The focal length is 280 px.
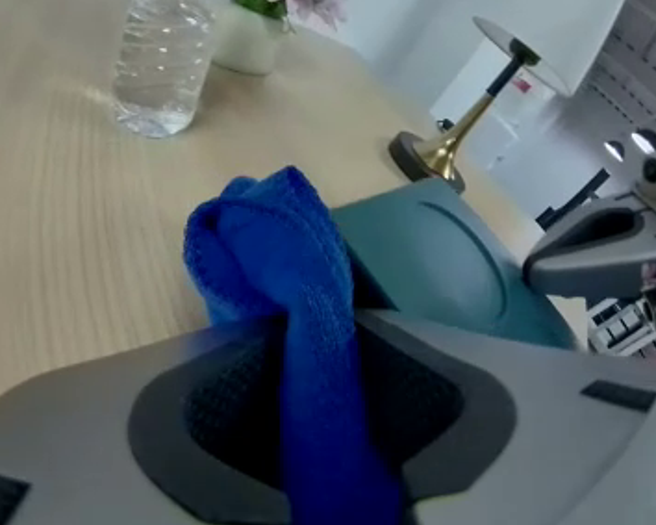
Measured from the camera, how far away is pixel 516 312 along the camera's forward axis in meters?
0.16

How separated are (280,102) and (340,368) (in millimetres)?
302

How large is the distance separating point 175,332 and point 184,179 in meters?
0.10

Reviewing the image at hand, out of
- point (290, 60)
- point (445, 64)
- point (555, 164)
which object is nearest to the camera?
point (290, 60)

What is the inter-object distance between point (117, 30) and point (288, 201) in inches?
13.00

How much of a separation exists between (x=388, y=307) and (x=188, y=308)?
3.71 inches

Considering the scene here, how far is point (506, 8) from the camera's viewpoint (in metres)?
0.19

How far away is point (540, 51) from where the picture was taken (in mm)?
194

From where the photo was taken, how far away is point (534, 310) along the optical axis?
0.555 feet

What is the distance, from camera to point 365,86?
1.735ft

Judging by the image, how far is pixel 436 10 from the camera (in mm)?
788

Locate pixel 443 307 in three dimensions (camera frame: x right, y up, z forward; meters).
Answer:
(0.052, -0.022, 0.127)

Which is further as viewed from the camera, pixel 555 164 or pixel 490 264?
pixel 555 164

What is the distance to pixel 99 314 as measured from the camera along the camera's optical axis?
10.7cm

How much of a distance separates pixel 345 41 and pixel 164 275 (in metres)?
0.98

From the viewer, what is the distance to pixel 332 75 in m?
0.46

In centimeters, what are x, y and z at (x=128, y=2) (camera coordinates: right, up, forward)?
(-29.8, 35.5, 23.0)

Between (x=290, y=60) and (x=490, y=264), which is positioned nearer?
(x=490, y=264)

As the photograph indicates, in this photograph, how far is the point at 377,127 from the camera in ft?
1.33

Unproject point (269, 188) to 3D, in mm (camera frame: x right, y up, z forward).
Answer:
(-24, 29, 109)

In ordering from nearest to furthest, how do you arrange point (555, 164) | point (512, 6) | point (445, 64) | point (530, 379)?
point (530, 379), point (512, 6), point (445, 64), point (555, 164)

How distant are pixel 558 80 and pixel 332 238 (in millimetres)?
348
